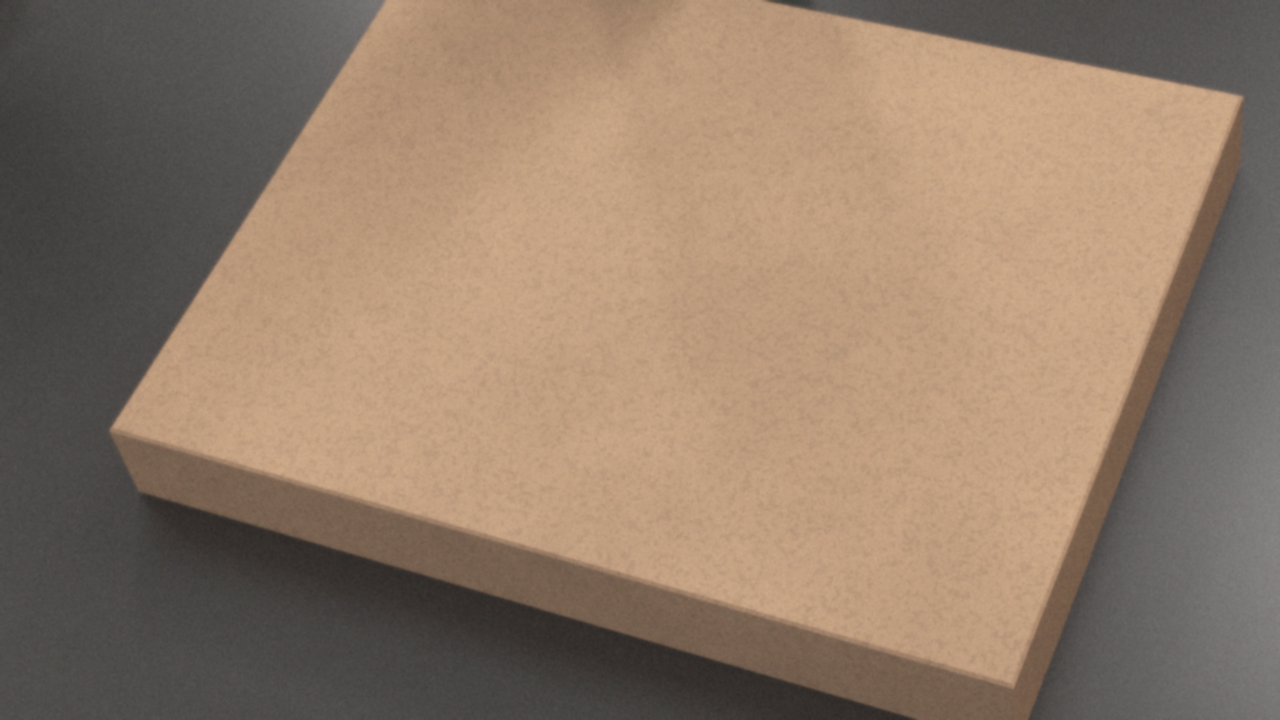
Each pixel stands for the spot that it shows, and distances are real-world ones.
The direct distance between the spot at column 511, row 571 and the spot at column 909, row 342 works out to 0.11 m.
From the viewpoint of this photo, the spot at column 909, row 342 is 0.66 m away.
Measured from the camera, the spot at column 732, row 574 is 0.62 m away.
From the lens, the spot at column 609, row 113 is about 0.72 m away.
